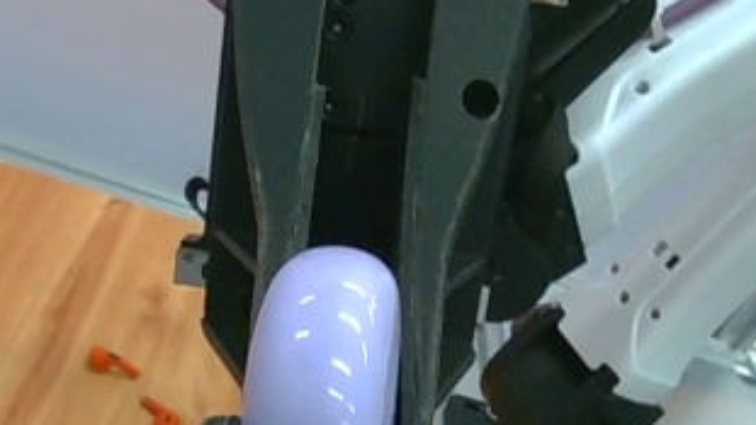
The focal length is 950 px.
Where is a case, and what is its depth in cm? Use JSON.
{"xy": [324, 377], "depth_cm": 13.0}
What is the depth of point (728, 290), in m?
0.471
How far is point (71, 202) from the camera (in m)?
0.706
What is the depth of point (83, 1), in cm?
73.3
